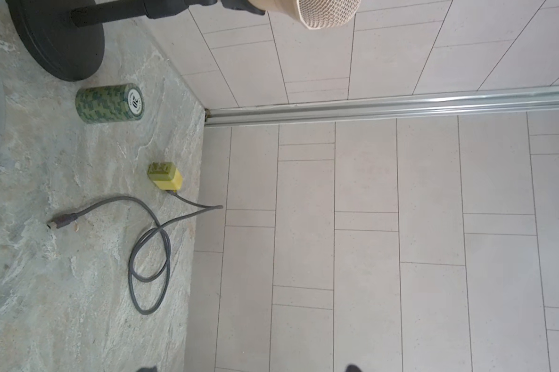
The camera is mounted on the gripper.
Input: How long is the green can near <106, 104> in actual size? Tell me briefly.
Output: 2.9 inches end to end.
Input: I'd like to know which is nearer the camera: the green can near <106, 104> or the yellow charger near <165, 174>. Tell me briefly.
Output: The green can.
